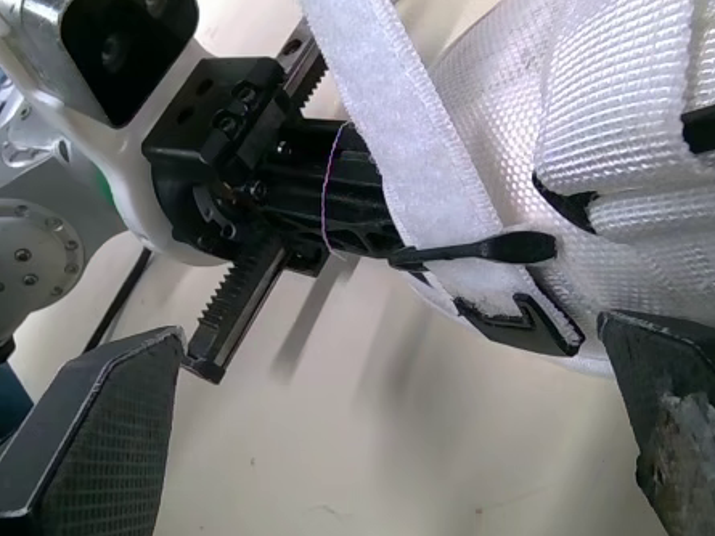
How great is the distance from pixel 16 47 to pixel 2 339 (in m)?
0.159

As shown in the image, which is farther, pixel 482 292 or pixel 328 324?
pixel 328 324

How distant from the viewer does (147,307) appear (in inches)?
13.06

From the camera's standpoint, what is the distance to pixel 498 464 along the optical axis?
0.518 feet

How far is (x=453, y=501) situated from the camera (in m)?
0.162

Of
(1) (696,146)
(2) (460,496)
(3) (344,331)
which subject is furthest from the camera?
(3) (344,331)

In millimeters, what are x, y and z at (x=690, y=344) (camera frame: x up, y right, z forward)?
(-9, 40, 75)

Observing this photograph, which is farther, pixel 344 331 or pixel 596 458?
pixel 344 331

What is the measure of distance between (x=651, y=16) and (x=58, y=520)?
8.7 cm

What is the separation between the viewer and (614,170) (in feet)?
0.262

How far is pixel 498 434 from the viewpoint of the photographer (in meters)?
0.162

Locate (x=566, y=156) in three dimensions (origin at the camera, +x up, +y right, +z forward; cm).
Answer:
(1.5, 2.8, 8.6)

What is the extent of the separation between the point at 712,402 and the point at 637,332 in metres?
0.023

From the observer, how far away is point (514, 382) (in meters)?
0.166

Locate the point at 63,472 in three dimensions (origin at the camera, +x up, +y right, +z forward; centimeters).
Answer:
(-2.1, -3.0, 6.2)

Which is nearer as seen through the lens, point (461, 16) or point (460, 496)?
point (460, 496)

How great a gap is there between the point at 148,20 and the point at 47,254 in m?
0.119

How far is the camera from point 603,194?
8.4cm

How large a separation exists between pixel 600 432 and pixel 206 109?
0.420 ft

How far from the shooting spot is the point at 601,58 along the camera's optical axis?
82 mm

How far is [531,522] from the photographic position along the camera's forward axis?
0.145 m

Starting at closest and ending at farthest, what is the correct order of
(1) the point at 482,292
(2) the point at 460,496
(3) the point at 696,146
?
(3) the point at 696,146
(1) the point at 482,292
(2) the point at 460,496

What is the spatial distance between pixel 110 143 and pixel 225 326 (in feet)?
0.195
